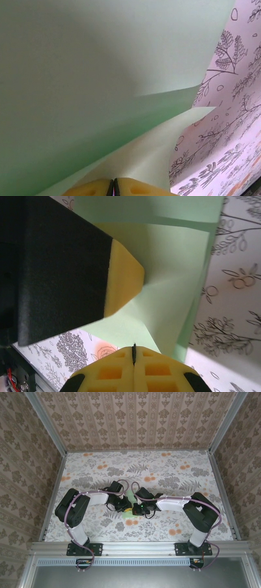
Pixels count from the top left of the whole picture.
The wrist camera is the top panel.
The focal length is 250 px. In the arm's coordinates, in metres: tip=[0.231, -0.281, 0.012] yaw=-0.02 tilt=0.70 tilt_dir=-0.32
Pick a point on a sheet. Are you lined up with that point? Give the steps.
Sheet: at (27, 55)
Where the gripper would land if it went straight down: (109, 186)
Gap right in the picture ~ -0.019 m
Gap up in the picture ~ 0.060 m
Picture right, in the arm's axes = (cos(yaw), sin(yaw)) = (cos(-0.02), sin(-0.02)) = (1.000, -0.020)
Picture up, in the arm's axes = (-sin(yaw), cos(yaw)) = (0.020, 1.000)
Move = gap right * picture right + gap up * picture up = -0.019 * (1.000, -0.020) + 0.060 * (0.020, 1.000) = (-0.018, 0.060) m
Target = tip + move = (0.231, -0.281) + (-0.018, 0.060) = (0.213, -0.221) m
Distance to move = sqrt((-0.018)**2 + 0.060**2) = 0.063 m
Lined up (within 0.02 m)? 0.063 >= 0.02, so no
